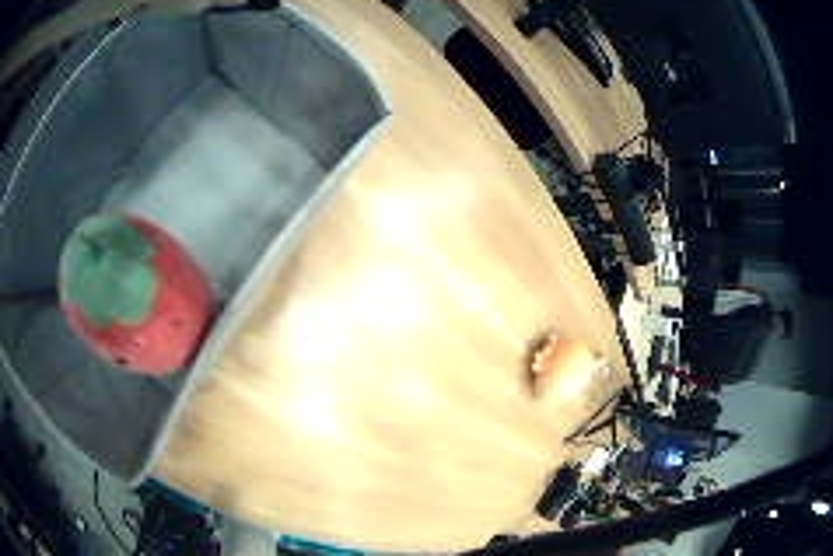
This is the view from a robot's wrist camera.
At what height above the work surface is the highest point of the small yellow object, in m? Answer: Roughly 0.100 m.
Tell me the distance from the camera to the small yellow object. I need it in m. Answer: Roughly 0.400 m.
